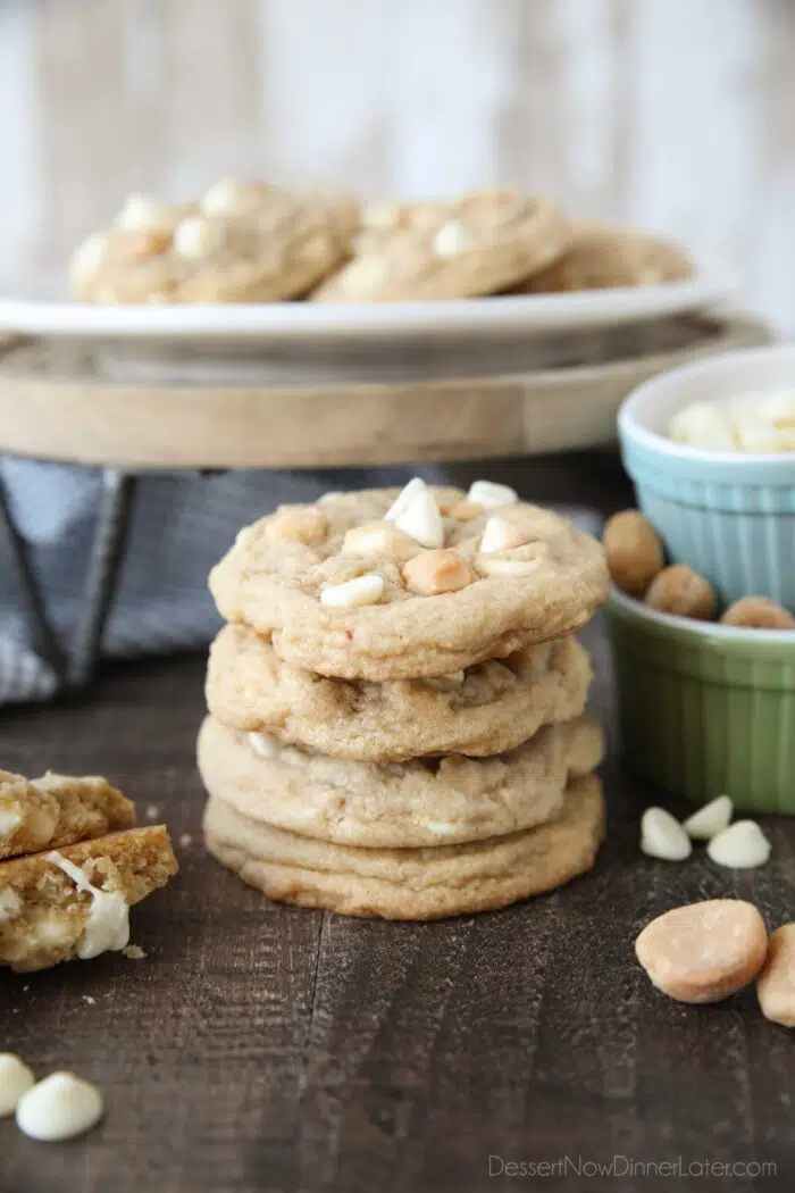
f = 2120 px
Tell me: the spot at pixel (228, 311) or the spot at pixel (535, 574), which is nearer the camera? The spot at pixel (535, 574)
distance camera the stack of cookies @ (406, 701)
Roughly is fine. 41 cm
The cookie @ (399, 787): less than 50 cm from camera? Yep
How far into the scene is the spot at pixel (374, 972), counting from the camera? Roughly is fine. 40 cm
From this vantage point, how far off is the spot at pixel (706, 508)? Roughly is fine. 46 cm
